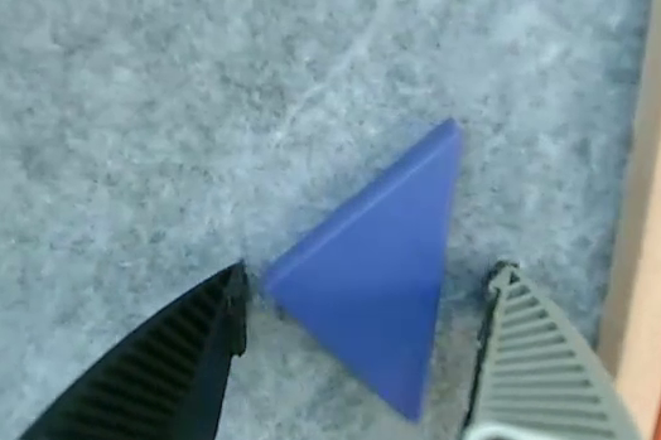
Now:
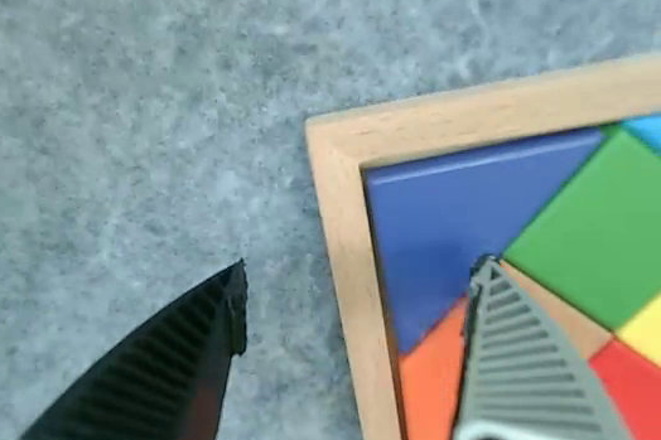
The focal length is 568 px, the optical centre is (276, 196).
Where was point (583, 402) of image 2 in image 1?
on the gripper
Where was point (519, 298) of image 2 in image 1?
on the gripper
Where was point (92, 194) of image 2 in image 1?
[331, 17]
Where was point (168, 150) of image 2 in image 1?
out of view
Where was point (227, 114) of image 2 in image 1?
out of view
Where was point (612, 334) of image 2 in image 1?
out of view
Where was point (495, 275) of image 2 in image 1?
on the gripper
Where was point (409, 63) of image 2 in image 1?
out of view
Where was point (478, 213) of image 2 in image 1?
out of view
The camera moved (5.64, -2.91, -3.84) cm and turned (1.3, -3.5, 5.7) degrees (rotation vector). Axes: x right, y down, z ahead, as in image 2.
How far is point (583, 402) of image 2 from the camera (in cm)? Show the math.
Match in image 1: it moves with the camera, so can't triangulate
Depth ≈ 8.2 cm
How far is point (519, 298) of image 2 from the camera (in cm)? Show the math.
Match in image 1: it moves with the camera, so can't triangulate
Depth ≈ 10.7 cm
